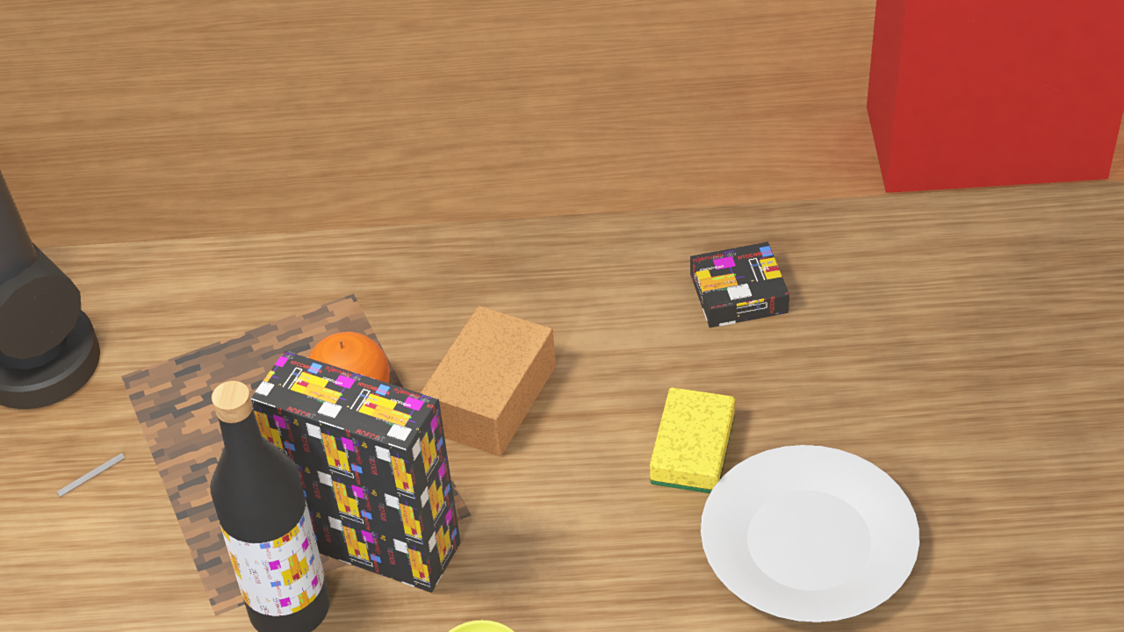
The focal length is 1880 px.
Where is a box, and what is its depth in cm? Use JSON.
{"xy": [492, 378], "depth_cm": 182.9}
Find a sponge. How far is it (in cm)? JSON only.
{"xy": [692, 440], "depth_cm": 180.1}
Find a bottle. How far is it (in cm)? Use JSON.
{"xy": [265, 522], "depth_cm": 157.7}
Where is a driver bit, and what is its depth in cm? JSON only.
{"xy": [90, 475], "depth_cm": 184.1}
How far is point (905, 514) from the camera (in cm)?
174.6
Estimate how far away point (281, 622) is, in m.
1.685
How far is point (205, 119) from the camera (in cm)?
356.6
